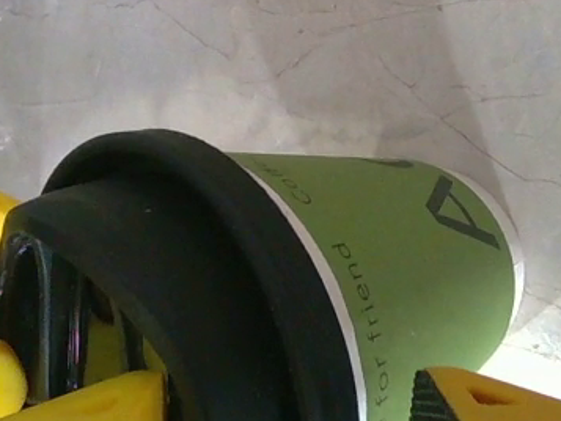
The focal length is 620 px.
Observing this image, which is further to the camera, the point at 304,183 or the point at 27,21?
the point at 27,21

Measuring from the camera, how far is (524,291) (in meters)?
0.18

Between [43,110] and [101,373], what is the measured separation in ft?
0.88

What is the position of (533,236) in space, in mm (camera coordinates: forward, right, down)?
(172, 71, 7)

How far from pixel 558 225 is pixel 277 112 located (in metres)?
0.11

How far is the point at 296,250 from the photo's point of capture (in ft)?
0.31

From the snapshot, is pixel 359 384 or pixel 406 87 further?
pixel 406 87

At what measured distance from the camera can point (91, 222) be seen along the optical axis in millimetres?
93

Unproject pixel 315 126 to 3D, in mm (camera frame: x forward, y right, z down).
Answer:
(219, 12, -30)

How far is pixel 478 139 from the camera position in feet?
0.58

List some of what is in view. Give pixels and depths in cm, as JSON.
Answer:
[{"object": "green-printed cup", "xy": [418, 263], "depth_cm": 12.1}]

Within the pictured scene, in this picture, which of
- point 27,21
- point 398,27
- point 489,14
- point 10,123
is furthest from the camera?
point 10,123

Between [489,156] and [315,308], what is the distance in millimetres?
107

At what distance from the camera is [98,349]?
11.6cm

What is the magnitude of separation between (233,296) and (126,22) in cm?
23.1

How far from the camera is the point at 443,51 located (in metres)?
0.18

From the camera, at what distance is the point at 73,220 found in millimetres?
94

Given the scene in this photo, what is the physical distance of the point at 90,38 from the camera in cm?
30.9
